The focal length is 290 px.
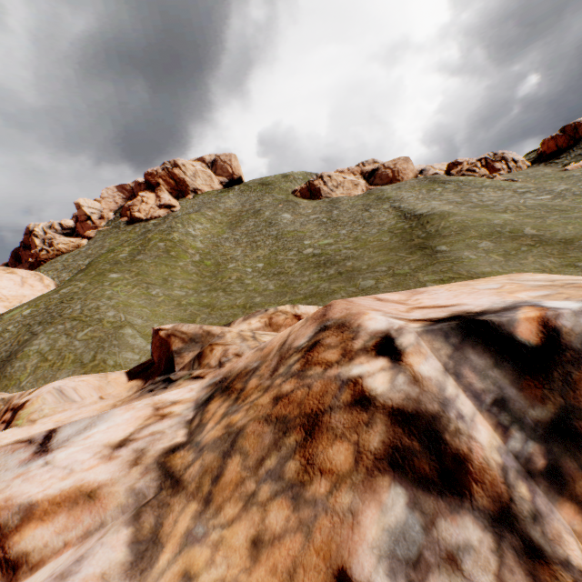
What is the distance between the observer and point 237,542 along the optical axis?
7.50 feet

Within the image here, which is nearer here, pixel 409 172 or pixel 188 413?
pixel 188 413

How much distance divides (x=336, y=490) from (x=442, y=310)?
102 inches

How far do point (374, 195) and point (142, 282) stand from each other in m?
39.1

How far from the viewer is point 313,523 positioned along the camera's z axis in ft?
6.84

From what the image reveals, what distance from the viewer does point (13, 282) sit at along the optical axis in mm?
29500

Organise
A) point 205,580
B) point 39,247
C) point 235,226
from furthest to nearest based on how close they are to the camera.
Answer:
point 39,247 → point 235,226 → point 205,580

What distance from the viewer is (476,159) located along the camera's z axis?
171 ft

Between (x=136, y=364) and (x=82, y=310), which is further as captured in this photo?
(x=82, y=310)

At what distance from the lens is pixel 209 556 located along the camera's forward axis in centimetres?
230

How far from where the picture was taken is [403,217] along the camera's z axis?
32844mm

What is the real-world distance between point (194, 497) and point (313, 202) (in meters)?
58.0

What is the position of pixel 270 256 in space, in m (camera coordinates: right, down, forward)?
(-2.42, -4.04, 34.44)

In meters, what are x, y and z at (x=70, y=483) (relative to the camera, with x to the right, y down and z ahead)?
(-2.41, 2.10, 3.18)

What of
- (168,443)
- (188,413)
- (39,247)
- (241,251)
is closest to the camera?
(168,443)

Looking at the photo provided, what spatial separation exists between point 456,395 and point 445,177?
175 feet

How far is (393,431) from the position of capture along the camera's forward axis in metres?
2.34

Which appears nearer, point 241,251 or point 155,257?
point 155,257

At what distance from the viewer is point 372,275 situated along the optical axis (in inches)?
871

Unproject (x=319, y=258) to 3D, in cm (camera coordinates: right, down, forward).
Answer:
(294, -332, 2991)

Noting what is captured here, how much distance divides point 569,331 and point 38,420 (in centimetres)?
1531

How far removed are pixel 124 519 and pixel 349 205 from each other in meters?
49.3

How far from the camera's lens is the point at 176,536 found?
258 centimetres
